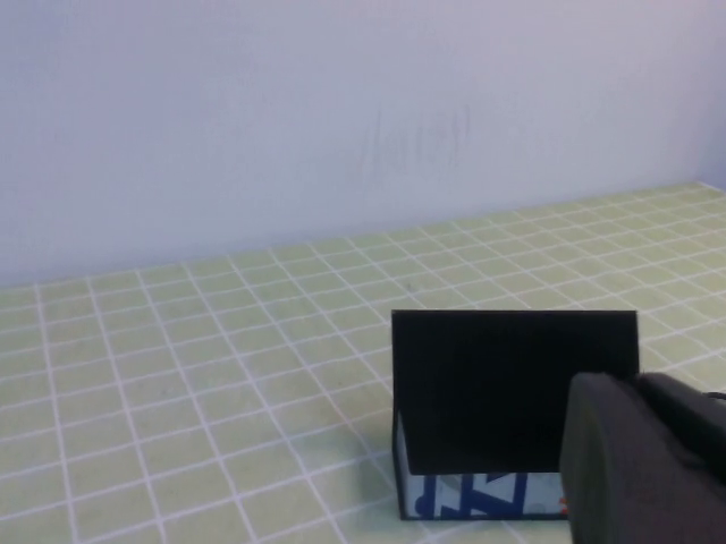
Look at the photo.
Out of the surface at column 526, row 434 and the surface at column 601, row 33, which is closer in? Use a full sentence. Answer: Looking at the surface at column 526, row 434 and the surface at column 601, row 33, the camera sits closer to the surface at column 526, row 434.
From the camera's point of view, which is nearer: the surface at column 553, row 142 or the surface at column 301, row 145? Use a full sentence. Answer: Measured from the camera, the closer of the surface at column 553, row 142 and the surface at column 301, row 145 is the surface at column 301, row 145.
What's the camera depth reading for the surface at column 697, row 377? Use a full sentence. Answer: The camera sees the surface at column 697, row 377 at a depth of 571 mm.
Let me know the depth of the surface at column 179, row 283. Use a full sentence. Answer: The range from the camera to the surface at column 179, row 283 is 735 mm.
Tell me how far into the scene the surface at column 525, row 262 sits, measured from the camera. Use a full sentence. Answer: From the viewpoint of this photo, the surface at column 525, row 262 is 778 mm away.
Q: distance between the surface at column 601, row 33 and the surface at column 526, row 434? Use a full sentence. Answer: The segment joining the surface at column 601, row 33 and the surface at column 526, row 434 has a length of 613 mm.
